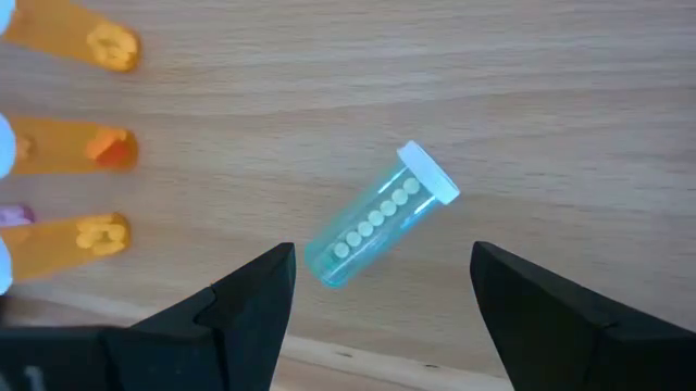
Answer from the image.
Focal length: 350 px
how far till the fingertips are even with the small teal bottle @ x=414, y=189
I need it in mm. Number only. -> 38
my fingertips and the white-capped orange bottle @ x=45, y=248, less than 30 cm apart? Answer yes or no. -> Yes.
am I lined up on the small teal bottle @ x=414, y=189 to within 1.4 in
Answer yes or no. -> Yes.
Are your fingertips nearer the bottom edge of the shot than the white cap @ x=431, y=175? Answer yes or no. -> Yes.
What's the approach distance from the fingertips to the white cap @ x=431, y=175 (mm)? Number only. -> 39
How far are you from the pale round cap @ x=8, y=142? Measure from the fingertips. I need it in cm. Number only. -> 13.6
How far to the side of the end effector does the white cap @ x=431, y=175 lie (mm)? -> right 21
